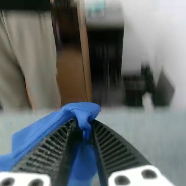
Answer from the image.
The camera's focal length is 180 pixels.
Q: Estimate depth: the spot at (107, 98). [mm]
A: 1538 millimetres
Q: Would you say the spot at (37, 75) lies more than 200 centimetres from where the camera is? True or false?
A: false
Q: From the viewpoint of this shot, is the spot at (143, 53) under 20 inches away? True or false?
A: false
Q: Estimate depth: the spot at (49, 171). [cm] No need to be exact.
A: 8 centimetres
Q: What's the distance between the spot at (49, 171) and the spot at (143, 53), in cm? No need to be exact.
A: 150 centimetres
